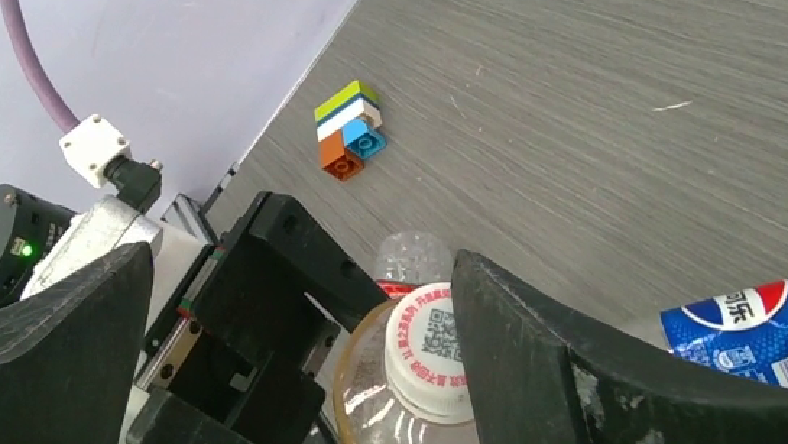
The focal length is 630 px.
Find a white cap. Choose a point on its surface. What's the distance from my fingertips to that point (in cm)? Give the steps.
Where the fingertips would meet: pixel (296, 259), depth ~ 14.9 cm
White cap: pixel (427, 381), depth ~ 14.4 cm
Ahead = object depth - fingertip depth = 14.4 - 14.9 = -0.5 cm
Right of the fingertips ~ 3.0 cm
Down from the fingertips ~ 2.8 cm
Straight-line distance = sqrt(ahead**2 + right**2 + down**2) = sqrt((-0.5)**2 + 3.0**2 + 2.8**2) = 4.1 cm
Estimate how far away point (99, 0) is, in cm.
73.1
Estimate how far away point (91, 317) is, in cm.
11.0
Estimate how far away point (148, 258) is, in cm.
15.0
